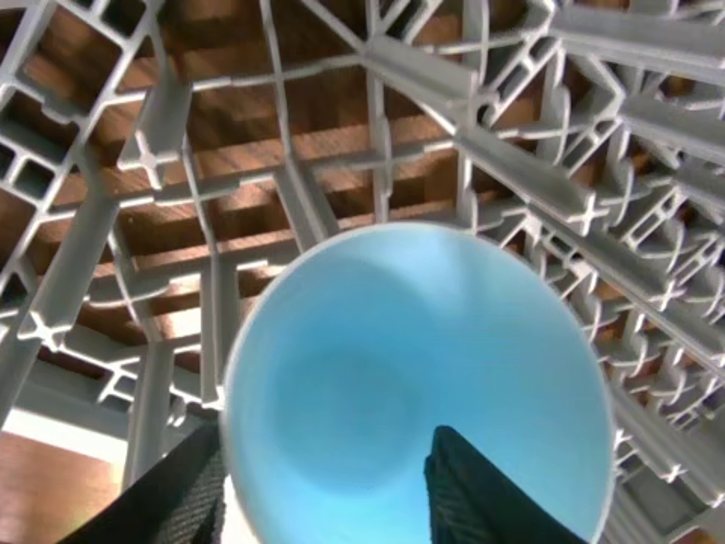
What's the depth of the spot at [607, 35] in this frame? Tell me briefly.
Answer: Maybe 169 millimetres.
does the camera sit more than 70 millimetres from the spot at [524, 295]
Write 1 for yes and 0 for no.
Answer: 1
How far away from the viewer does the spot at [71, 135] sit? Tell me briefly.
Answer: Maybe 172 millimetres.
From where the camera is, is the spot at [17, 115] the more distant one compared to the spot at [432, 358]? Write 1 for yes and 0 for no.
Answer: 1
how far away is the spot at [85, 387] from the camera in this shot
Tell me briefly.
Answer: 223 millimetres, roughly.
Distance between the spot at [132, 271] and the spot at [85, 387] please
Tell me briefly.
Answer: Roughly 68 millimetres in a straight line.
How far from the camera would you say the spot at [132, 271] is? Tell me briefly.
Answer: Estimated at 203 millimetres.
